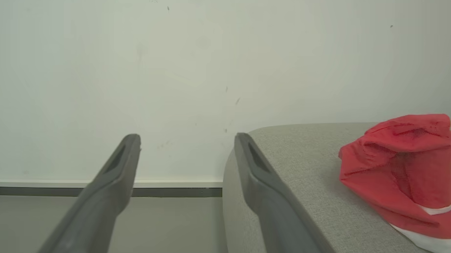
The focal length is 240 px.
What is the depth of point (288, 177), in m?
0.370
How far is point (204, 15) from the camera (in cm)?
57.8
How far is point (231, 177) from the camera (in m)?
0.507
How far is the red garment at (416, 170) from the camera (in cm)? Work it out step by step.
Actual span: about 13.8 cm
Endpoints: (393, 226), (441, 114)
Span in pixels = sqrt((441 - 393)^2 + (226 - 114)^2) = 122 px
Distance from the camera = focal length * actual span / span in pixels = 240 * 13.8 / 122 = 27.1 cm
